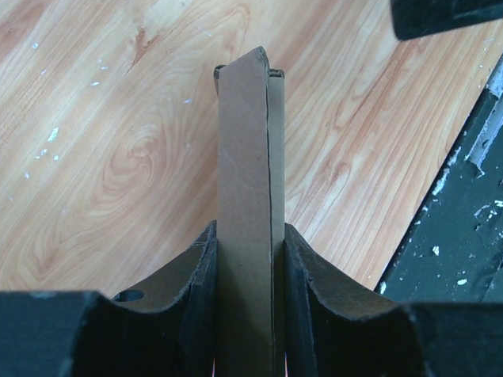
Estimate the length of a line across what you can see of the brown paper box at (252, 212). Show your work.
Actual size: about 2.2 cm
Edge pixels: (219, 212), (284, 212)
Size in pixels = 284 - 219 = 65 px
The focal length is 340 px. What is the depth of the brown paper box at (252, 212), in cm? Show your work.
Depth = focal length * actual size / size in pixels = 340 * 2.2 / 65 = 11.5 cm
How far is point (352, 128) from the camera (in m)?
0.221
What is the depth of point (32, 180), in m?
0.190
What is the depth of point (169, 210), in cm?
20.0
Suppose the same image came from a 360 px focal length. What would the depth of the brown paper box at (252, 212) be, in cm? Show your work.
Depth = focal length * actual size / size in pixels = 360 * 2.2 / 65 = 12.2 cm
